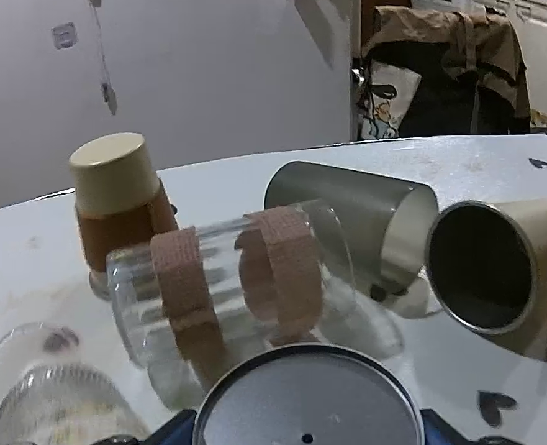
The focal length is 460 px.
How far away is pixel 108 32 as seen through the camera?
0.947 metres

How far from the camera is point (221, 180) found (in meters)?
0.465

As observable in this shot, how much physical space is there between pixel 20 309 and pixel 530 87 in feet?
7.069

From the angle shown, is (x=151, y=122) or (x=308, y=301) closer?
(x=308, y=301)

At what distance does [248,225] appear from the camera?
0.835ft

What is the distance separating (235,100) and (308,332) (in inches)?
35.19

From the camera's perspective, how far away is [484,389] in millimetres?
231

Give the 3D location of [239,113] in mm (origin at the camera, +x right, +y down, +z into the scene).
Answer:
(-83, -266, 1102)

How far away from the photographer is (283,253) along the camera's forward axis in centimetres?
24.1

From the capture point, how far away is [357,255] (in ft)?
0.890

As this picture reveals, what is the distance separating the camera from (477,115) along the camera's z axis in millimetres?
1146

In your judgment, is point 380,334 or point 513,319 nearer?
point 513,319

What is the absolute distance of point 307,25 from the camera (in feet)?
3.328

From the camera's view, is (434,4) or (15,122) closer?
(15,122)

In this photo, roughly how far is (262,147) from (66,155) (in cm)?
49.3

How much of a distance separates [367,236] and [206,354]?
0.375 ft

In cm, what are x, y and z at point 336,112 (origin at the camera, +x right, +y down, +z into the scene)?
(15.5, -28.2, 114.5)

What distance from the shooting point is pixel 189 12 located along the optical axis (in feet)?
3.148

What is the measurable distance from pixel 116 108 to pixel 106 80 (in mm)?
74

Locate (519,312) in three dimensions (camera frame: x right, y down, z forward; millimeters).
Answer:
(145, 49, 240)

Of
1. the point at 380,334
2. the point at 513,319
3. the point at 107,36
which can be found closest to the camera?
the point at 513,319

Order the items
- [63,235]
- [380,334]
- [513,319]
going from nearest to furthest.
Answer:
[513,319]
[380,334]
[63,235]

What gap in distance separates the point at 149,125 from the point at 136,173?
82.8cm
